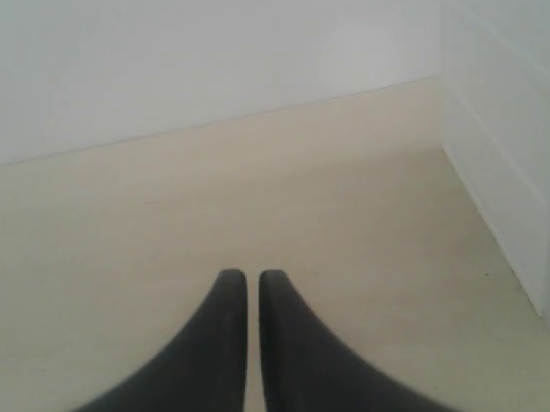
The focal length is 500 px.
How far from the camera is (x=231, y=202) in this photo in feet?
1.641

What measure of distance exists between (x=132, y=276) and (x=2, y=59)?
0.371 metres

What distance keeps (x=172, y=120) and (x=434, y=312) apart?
450 mm

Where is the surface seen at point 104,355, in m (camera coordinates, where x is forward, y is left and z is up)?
(0.362, 0.123, -0.109)

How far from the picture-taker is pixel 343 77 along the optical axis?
0.650 metres

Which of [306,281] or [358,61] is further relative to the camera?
[358,61]

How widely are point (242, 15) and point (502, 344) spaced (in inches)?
18.05

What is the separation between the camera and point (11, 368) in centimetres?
36.9

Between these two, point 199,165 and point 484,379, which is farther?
point 199,165

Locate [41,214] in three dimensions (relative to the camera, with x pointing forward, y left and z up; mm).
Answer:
(561, 266, -9)

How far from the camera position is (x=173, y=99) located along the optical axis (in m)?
0.651

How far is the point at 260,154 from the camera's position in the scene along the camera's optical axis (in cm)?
57.6

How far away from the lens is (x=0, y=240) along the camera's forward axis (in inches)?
20.82

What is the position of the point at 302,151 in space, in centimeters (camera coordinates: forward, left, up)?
(56.1, -3.1, 6.2)

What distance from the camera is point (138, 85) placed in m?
0.638

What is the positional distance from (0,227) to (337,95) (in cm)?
44.1

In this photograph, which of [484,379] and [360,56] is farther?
[360,56]

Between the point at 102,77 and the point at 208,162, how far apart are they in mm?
186

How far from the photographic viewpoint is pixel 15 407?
339 millimetres

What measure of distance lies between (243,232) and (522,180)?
0.231 metres

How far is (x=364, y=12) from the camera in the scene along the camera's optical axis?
60.5 centimetres
